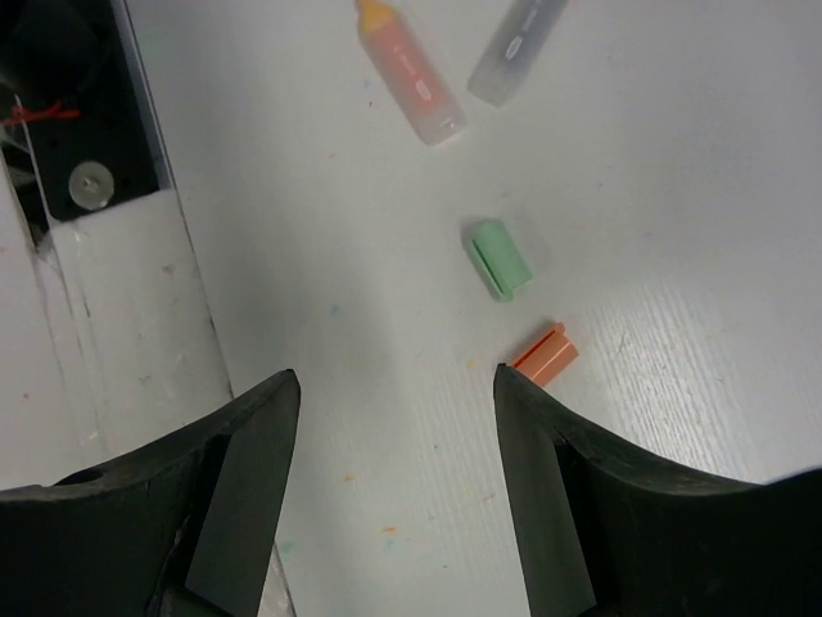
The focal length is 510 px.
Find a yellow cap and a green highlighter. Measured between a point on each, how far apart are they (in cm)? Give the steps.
Yellow cap: at (369, 22), depth ≈ 29.2 cm
Green highlighter: at (497, 257), depth ≈ 27.4 cm
Gap across the image ≈ 15.6 cm
Depth gap = 29.2 - 27.4 = 1.8 cm
Distance = √(gap across the image² + depth gap²) = √(15.6² + 1.8²) = 15.7 cm
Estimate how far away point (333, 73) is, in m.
0.30
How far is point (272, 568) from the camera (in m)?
0.30
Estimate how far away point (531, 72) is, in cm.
29.1
